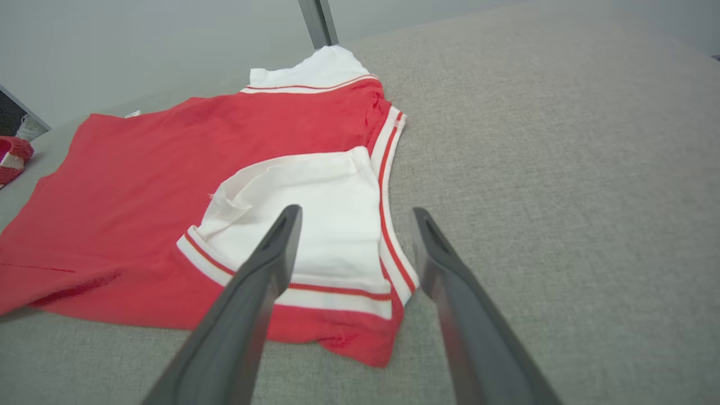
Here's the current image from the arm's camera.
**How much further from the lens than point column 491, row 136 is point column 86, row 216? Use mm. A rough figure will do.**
55 millimetres.

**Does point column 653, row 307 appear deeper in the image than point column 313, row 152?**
No.

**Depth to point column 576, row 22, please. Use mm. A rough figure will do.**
287 millimetres.

